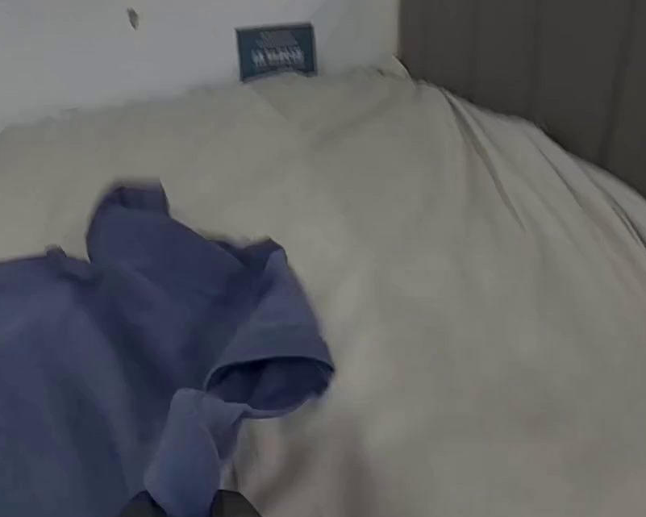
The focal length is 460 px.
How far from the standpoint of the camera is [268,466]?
233 mm

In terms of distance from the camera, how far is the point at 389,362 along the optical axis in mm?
296

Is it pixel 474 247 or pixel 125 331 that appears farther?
pixel 474 247

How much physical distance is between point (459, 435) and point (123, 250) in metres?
0.29

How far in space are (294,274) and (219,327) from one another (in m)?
0.07

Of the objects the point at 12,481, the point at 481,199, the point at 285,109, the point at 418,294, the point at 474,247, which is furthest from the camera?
the point at 285,109

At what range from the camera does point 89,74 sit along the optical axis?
89.3 cm

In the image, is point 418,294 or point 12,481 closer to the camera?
point 12,481

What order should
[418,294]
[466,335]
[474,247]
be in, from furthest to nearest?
[474,247], [418,294], [466,335]

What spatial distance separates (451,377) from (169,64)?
932 mm

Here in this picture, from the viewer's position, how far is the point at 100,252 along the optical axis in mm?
355

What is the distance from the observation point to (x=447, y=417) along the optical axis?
10.38 inches

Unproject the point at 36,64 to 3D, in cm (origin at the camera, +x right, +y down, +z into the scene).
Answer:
(-61.3, -46.0, 83.6)

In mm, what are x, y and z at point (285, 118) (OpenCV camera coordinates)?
(-51, -211, 677)

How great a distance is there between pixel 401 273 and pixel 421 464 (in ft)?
0.54

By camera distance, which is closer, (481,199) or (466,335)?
(466,335)

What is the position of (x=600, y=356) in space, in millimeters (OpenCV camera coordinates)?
(204, 63, 295)

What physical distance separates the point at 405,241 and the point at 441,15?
0.58 m

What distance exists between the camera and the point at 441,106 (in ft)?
2.27

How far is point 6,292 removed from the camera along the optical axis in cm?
31.6

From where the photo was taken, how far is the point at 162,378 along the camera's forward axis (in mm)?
260

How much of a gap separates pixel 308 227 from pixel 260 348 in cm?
18.4

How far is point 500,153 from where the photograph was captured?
1.724ft
